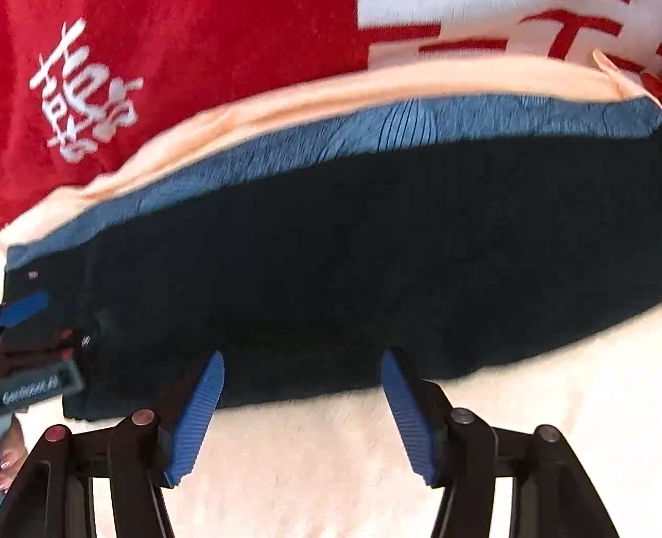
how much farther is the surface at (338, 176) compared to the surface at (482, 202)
Close to 2.6 cm.

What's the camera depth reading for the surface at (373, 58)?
It's roughly 20.0 cm from the lens.

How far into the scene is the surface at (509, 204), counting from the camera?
Maybe 16.2 cm.

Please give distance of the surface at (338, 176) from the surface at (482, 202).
That's roughly 8.9 cm.

